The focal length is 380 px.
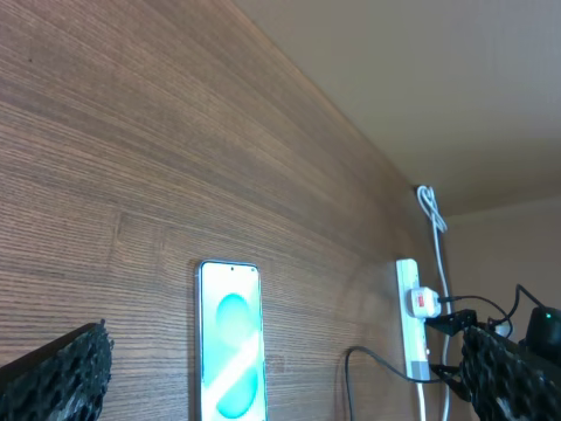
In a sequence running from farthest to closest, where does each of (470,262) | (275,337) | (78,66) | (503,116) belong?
(470,262)
(503,116)
(275,337)
(78,66)

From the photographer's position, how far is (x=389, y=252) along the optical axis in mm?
663

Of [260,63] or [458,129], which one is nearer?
[260,63]

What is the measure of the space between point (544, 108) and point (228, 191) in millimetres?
565

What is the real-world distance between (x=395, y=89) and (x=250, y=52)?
0.817 ft

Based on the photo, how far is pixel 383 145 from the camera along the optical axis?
2.374 feet

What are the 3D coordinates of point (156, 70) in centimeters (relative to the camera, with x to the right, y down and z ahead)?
(-10.2, -11.5, 31.4)

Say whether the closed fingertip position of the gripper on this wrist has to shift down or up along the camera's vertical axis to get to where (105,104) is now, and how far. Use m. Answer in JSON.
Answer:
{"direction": "up", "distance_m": 0.108}

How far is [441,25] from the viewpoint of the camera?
45.5cm

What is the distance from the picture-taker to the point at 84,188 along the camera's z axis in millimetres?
242

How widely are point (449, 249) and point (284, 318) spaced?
799mm

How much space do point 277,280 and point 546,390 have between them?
322 millimetres

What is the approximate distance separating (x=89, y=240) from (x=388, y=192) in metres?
0.595

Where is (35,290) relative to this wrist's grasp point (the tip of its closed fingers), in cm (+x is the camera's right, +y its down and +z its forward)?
(-13.4, 0.9, 11.1)

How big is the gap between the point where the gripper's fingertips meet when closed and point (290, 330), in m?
0.300

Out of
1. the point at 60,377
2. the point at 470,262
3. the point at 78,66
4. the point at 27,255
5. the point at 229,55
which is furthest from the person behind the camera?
the point at 470,262

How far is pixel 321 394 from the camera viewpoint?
0.400 m

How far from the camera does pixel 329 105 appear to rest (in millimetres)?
586

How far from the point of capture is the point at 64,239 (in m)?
0.226

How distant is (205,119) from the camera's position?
1.146ft

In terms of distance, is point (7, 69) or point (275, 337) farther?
point (275, 337)

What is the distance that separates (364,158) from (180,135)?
41.3 centimetres

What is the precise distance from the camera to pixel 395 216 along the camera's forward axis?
2.396ft

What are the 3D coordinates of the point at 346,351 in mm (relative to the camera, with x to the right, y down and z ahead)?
(82, 173, 462)

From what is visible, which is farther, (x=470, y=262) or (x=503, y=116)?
(x=470, y=262)

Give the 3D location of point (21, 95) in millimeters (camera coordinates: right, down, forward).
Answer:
(-151, -67, 225)

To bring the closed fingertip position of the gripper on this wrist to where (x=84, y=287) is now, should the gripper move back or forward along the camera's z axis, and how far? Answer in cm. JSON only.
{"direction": "forward", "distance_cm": 13.3}
